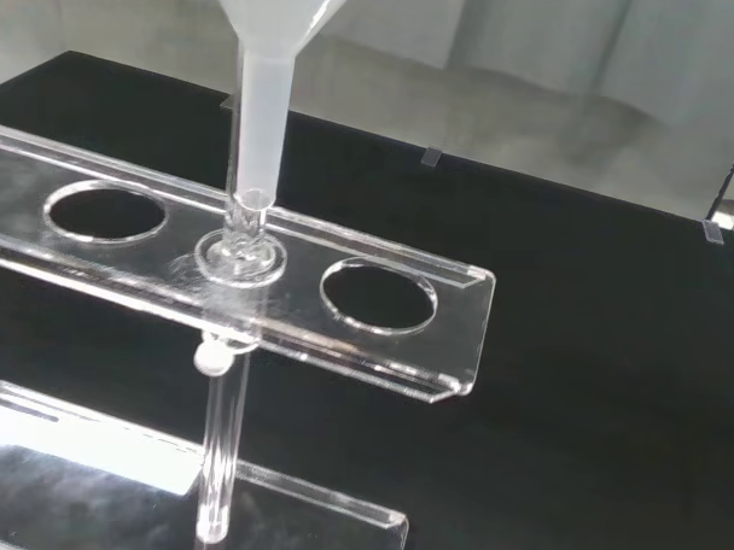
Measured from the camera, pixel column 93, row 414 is 0.442 m away.
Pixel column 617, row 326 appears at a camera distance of 0.621 m.
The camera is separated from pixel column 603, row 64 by 1.046 m.
